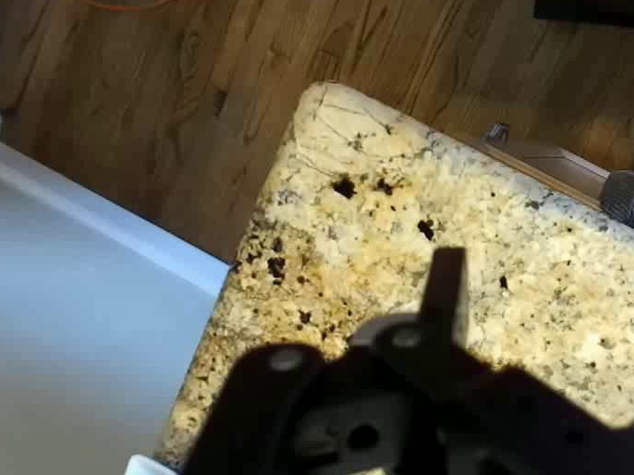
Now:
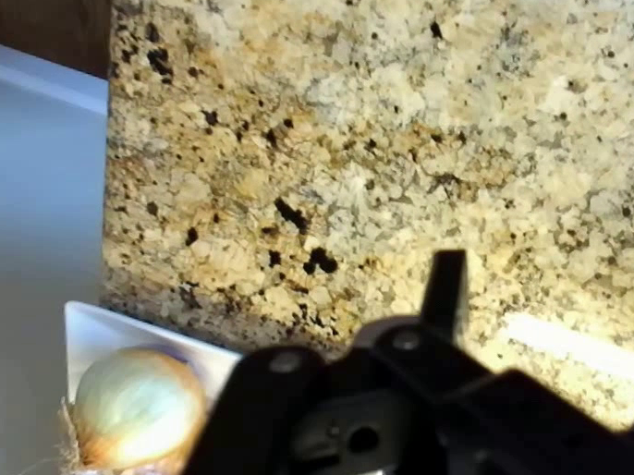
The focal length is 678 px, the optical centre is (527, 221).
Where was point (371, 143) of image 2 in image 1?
hidden
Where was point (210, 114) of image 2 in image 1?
[305, 314]
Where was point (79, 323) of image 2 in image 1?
out of view
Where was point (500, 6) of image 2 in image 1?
[556, 273]
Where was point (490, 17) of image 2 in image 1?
[547, 280]
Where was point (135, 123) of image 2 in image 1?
[240, 310]
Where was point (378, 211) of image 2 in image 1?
hidden
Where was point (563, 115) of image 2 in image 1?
[592, 364]
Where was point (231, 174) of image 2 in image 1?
hidden
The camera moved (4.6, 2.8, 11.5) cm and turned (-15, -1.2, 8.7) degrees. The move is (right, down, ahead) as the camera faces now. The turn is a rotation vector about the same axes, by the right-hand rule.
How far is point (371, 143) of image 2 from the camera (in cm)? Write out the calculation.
In image 1: hidden, so can't triangulate
Depth by eye: about 46.3 cm
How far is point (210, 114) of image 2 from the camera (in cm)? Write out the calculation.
In image 1: (305, 314)
Lens distortion: small
Without the rotation = (305, 314) rotated by (15, 1.2, -8.7) degrees = (325, 167)
Shift in x = 325 - 210 = 115 px
Pixels from centre = 325 - 527 = -202 px
Depth = (focal length * move right - pixels from centre * move ahead) / shift = (678 * 4.6 - (-202) * 11.5) / 115 = (3118.8 - (-2323)) / 115 = 5441.8 / 115 = 47.3 cm
